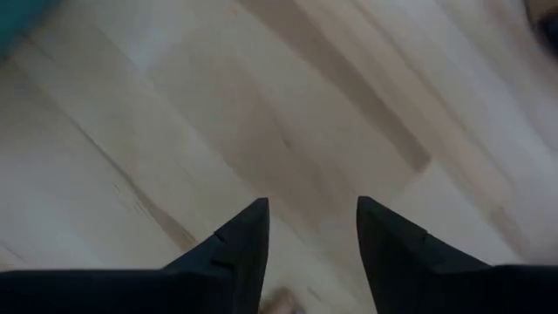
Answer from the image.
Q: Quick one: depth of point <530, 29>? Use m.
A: The z-distance from the camera to point <530, 29> is 0.170 metres.
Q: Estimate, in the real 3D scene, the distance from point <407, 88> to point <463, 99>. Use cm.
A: The 3D distance between point <407, 88> and point <463, 99> comes to 3.5 centimetres.
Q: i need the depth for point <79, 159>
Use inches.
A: In camera coordinates, point <79, 159> has a depth of 6.4 inches.
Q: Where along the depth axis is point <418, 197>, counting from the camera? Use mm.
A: The estimated depth of point <418, 197> from the camera is 173 millimetres.
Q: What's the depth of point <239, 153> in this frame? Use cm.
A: The range from the camera to point <239, 153> is 16.7 centimetres.
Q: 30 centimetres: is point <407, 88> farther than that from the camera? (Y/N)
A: N
